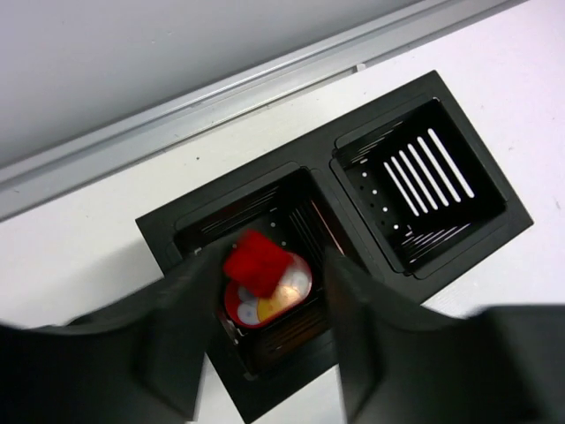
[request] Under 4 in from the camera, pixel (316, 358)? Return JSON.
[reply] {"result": false}
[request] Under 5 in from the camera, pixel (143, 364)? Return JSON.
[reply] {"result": true}
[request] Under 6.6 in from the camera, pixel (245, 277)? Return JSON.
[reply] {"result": false}
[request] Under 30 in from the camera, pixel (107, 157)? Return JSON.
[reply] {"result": true}
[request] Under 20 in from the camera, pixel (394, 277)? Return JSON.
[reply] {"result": true}
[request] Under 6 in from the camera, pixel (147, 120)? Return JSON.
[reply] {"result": false}
